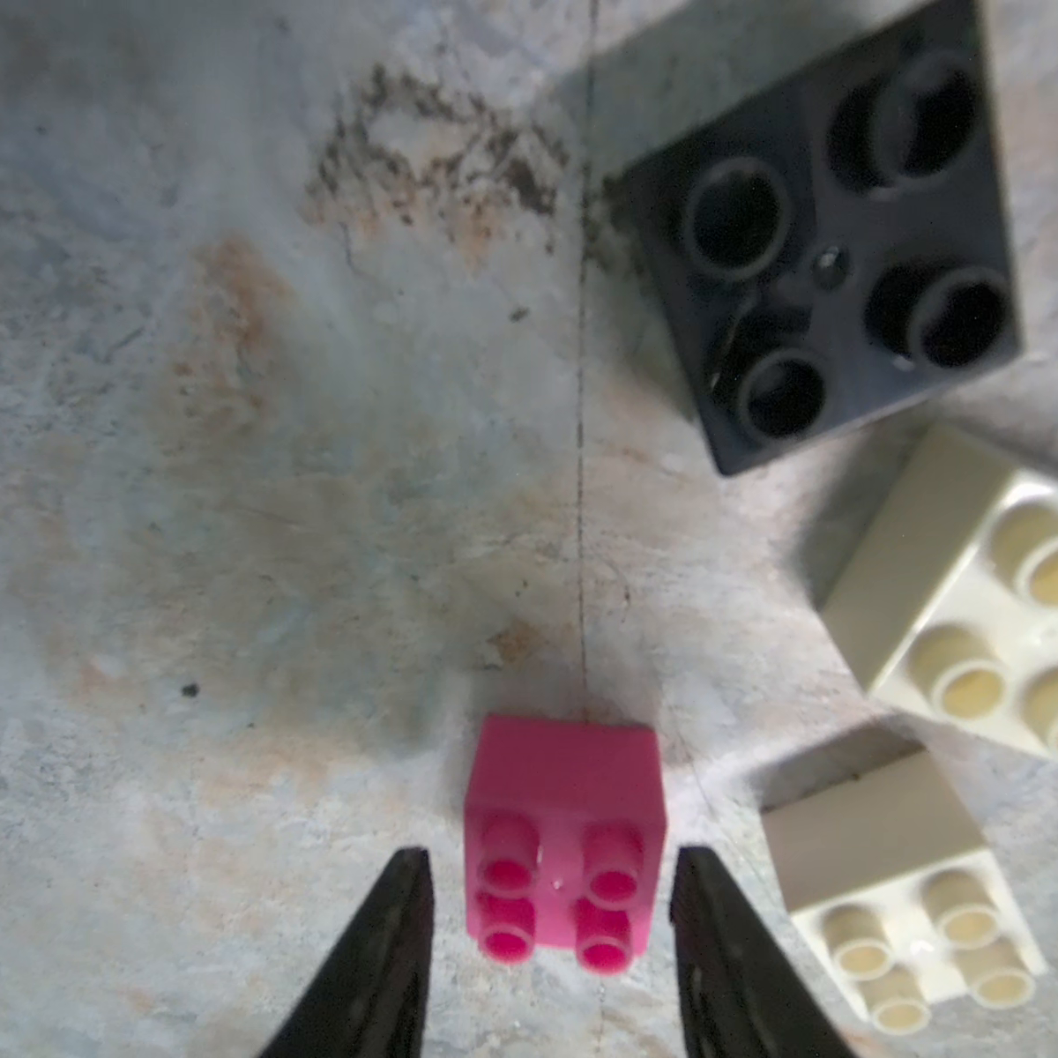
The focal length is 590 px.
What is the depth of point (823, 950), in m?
0.10
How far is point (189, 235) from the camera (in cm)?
8.0
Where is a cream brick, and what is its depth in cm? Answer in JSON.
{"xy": [893, 881], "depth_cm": 9.2}
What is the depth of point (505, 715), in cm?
10.7
